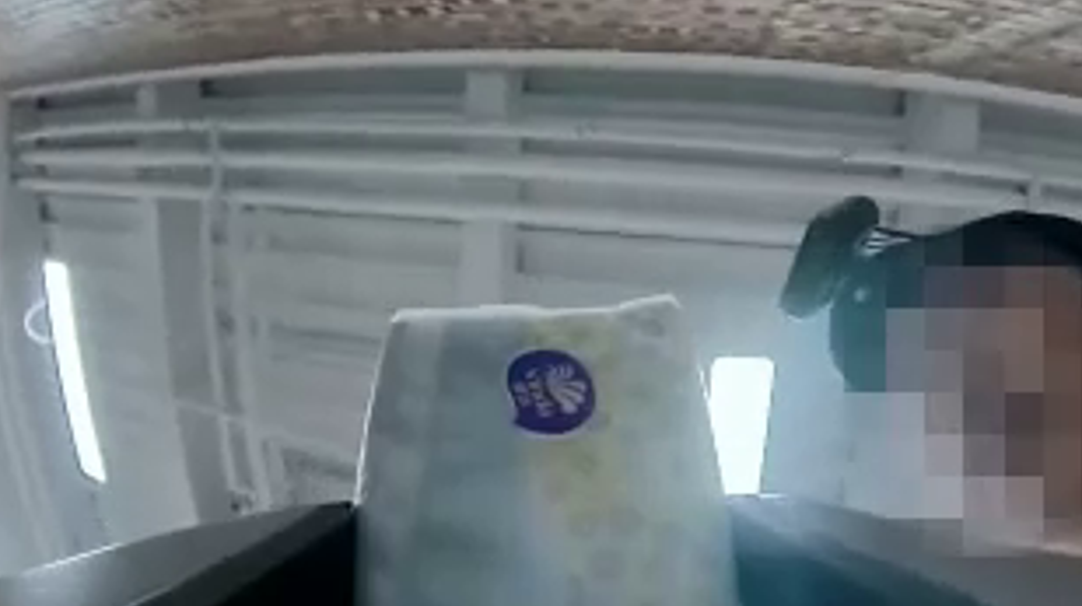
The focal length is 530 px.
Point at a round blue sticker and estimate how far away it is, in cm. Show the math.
Position in the image: (551, 387)
Edge pixels: (540, 348), (563, 432)
Apparent size = sqrt((563 - 540)**2 + (432 - 348)**2) = 87 px
True size ~ 1.6 cm
Depth = focal length * true size / apparent size = 530 * 1.6 / 87 = 9.7 cm
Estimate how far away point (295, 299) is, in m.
2.44
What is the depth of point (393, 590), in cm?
8.1
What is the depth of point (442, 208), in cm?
185.2
